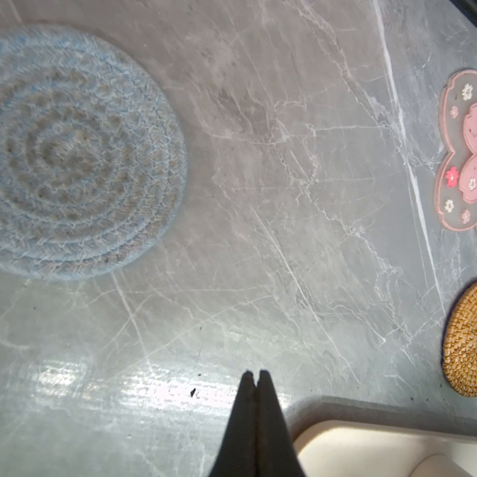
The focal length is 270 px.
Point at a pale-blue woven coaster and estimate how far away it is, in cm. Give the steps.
Location: (45, 153)
Edge pixels: (2, 268), (93, 35)
Apparent size = sqrt((93 - 2)^2 + (268 - 35)^2) = 250 px
Actual size: about 10.7 cm
Distance from the camera = focal length * actual size / apparent size = 270 * 10.7 / 250 = 11.6 cm
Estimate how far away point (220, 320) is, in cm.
16.2
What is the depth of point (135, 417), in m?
0.151
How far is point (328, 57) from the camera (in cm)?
17.0
